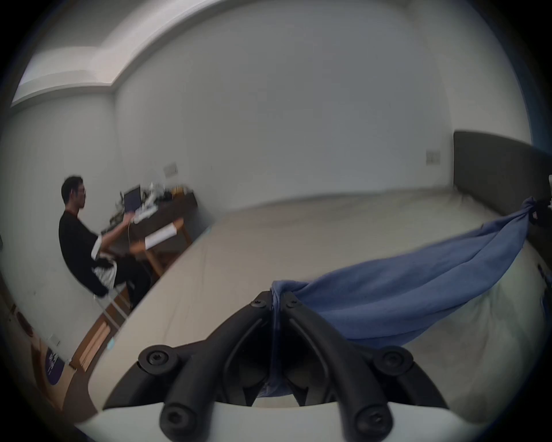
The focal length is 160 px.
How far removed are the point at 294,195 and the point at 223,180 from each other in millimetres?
558

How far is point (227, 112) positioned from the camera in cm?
96.4

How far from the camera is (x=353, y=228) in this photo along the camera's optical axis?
2.281 ft

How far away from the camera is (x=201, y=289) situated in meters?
0.534

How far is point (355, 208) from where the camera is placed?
0.866 metres

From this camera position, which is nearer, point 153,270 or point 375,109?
point 375,109

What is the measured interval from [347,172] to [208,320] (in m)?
1.130

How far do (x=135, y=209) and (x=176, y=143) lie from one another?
0.644 metres

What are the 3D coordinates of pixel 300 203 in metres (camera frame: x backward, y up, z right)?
(-1.082, 0.120, 0.159)

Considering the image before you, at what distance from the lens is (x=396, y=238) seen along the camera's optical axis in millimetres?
545

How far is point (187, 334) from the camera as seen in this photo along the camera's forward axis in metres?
0.357

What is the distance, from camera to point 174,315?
427mm

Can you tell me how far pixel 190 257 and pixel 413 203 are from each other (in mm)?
1294

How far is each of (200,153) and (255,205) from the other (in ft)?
2.022

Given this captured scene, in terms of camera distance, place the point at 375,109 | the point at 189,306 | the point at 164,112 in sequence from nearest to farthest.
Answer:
the point at 189,306 < the point at 375,109 < the point at 164,112

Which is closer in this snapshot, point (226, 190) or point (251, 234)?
point (251, 234)

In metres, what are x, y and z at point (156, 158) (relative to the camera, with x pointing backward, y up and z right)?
(-1.186, 0.592, -1.117)

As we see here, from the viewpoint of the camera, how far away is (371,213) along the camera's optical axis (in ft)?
2.531

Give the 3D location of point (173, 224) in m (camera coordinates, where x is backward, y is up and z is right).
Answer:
(-0.974, -0.019, -0.699)

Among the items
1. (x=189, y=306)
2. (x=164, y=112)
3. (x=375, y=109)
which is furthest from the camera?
(x=164, y=112)

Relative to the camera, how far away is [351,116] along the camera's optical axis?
33.61 inches

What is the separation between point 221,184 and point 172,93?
3.111ft
